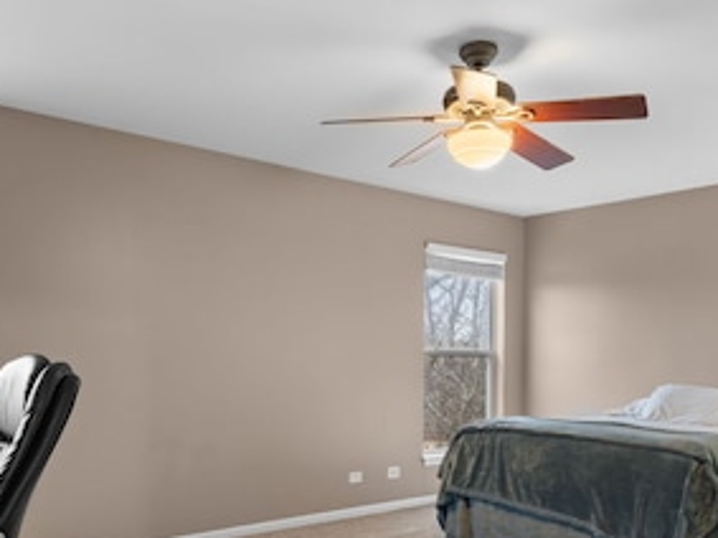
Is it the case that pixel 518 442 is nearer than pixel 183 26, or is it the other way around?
pixel 183 26

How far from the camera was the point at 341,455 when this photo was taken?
5.32 metres

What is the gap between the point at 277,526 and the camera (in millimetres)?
4895

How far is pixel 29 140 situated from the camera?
4127 millimetres

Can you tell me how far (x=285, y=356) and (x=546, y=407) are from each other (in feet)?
8.27

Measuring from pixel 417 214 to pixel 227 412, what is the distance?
214cm

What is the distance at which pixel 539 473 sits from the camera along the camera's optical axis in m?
4.06

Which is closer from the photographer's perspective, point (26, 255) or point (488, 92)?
point (488, 92)

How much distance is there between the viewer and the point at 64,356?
413cm

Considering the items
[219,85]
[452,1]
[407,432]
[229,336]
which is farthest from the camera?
[407,432]

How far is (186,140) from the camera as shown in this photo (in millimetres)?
4644

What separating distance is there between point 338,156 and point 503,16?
2044mm

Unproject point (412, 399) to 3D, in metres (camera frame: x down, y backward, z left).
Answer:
(0.98, -5.81, -0.39)

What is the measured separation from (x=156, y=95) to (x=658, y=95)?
2382 mm

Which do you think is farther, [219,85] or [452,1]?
[219,85]

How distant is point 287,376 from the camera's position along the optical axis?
507 centimetres

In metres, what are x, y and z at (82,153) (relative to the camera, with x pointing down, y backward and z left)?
(-0.60, -4.31, 1.49)

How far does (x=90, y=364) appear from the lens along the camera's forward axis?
421 cm

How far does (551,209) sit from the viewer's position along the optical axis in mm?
6490

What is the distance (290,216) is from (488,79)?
7.86ft

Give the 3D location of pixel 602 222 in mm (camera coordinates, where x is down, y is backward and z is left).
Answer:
(-344, -6284, -1899)

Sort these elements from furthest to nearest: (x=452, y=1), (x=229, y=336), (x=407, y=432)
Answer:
(x=407, y=432), (x=229, y=336), (x=452, y=1)

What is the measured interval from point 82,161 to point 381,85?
172 centimetres
